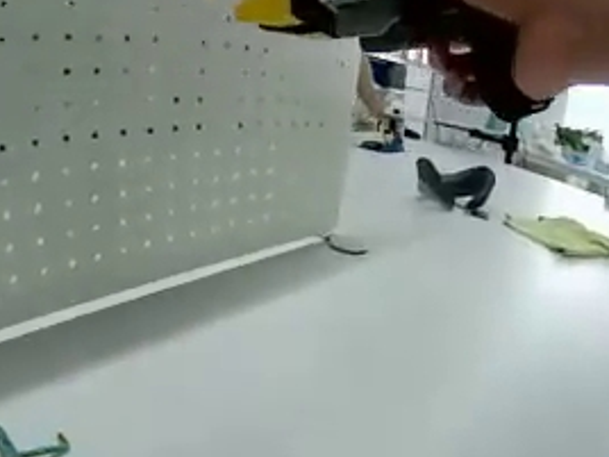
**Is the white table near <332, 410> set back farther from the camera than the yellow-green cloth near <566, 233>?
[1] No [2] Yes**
1

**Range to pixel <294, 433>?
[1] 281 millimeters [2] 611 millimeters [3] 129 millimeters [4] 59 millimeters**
1

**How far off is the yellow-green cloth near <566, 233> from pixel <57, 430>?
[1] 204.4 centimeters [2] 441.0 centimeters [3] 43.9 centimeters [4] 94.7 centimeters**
4

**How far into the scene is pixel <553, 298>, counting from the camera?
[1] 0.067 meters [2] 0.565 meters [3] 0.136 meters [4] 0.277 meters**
2

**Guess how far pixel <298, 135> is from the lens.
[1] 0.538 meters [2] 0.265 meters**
1

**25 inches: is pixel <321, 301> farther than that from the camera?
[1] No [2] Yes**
1

